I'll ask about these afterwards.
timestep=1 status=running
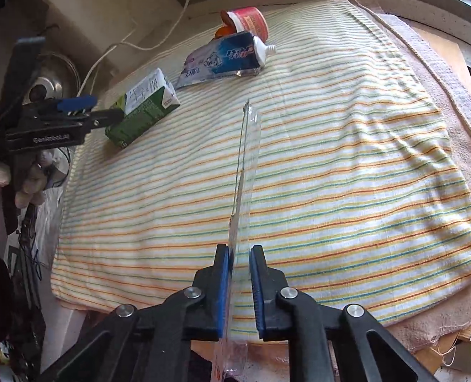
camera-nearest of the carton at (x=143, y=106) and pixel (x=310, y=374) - pixel (x=310, y=374)
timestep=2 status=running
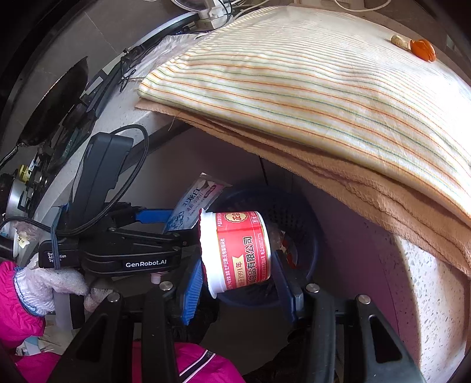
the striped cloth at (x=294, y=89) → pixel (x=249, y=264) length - 135 mm
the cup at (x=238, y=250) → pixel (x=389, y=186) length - 102 mm
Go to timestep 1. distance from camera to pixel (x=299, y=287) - 123 mm
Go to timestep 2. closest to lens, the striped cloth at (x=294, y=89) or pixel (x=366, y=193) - pixel (x=366, y=193)
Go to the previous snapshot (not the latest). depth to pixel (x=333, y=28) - 211 mm
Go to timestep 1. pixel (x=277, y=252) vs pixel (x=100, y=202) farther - pixel (x=100, y=202)
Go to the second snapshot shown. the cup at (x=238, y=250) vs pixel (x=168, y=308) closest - pixel (x=168, y=308)
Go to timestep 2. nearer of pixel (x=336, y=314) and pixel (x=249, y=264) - pixel (x=336, y=314)
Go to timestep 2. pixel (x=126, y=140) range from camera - 99 mm
